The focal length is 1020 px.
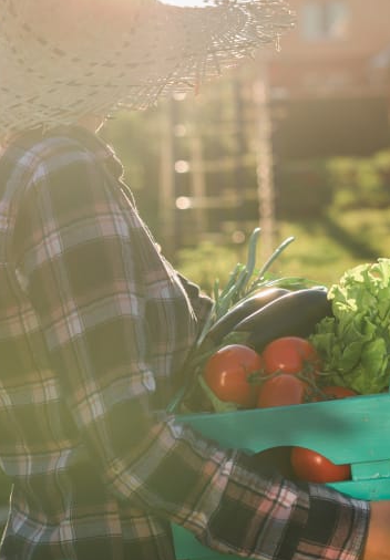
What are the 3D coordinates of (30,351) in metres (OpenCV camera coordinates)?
(-0.23, 0.10, 1.42)

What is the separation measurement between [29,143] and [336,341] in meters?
0.54

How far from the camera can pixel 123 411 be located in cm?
130

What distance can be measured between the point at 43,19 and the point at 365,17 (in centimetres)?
2382

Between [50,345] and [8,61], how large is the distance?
454 mm

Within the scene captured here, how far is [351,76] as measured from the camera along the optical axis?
2336 centimetres

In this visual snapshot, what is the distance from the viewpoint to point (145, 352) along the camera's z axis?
1357 millimetres

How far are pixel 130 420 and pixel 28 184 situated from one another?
0.34 metres

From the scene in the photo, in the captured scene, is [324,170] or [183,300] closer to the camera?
[183,300]

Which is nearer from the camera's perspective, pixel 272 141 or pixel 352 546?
pixel 352 546

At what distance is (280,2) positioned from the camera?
1760 mm

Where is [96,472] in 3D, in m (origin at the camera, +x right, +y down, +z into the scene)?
(-0.14, 0.27, 1.43)

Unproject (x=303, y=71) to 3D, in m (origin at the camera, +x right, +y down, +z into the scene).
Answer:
(2.45, -4.74, 23.16)

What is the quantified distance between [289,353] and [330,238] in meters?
9.10

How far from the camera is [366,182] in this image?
13.0 meters

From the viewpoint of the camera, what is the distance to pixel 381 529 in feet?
4.54

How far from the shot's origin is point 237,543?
1.36 metres

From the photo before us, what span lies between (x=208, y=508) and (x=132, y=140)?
418 inches

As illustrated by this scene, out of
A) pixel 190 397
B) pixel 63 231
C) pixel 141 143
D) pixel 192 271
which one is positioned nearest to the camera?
pixel 63 231

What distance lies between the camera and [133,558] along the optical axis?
1.47m

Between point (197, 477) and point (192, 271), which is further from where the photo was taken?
point (192, 271)

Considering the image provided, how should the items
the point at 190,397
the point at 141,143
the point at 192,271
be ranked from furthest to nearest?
the point at 141,143 → the point at 192,271 → the point at 190,397

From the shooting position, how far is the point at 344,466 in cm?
146
